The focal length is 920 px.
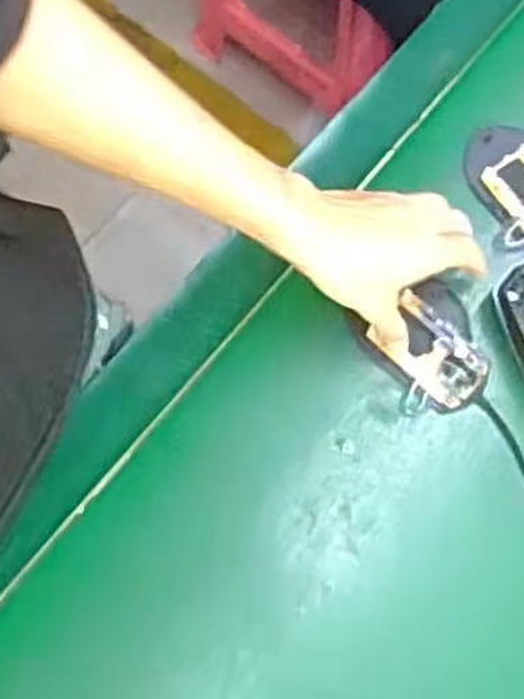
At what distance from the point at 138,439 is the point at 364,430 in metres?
0.152

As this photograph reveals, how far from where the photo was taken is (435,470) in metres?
0.623

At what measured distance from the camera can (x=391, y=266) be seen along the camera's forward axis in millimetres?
545

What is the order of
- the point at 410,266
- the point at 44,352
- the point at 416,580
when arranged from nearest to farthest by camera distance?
the point at 44,352 < the point at 410,266 < the point at 416,580

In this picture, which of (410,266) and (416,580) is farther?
(416,580)

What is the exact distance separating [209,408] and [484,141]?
0.911 feet

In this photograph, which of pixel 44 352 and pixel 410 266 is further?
pixel 410 266

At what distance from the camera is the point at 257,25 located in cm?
133.5

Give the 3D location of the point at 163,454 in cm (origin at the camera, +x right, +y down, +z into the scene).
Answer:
(-6.5, 6.8, 63.7)

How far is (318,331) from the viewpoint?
0.632 meters

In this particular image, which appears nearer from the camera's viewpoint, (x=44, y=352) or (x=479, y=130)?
(x=44, y=352)

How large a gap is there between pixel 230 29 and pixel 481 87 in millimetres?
741

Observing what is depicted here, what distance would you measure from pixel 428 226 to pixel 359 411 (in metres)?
0.135

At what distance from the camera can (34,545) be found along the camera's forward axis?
618 millimetres

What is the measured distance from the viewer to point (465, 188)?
66.3cm

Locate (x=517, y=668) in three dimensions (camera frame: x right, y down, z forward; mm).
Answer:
(166, 203, 607)

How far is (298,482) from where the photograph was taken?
62.3 cm

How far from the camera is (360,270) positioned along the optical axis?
53.5 centimetres

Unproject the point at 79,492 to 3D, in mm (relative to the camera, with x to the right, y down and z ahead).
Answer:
(-119, 91, 628)

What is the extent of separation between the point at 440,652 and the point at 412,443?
0.438 ft

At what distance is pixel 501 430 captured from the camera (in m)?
0.622

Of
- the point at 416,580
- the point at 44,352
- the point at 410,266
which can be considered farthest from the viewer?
the point at 416,580

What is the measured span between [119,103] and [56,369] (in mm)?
149
